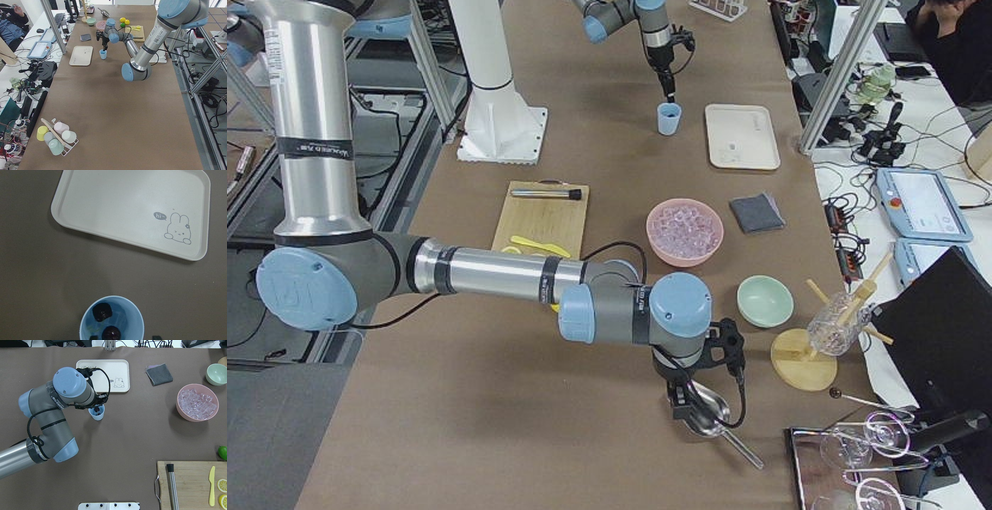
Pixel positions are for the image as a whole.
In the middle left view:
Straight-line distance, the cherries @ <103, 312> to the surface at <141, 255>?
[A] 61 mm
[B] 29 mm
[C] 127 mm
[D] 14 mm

[C] 127 mm

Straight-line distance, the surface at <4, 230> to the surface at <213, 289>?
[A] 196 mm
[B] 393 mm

[B] 393 mm

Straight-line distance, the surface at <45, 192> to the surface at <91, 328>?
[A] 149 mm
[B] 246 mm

[B] 246 mm

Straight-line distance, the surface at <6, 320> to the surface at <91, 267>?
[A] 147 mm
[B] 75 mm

[A] 147 mm

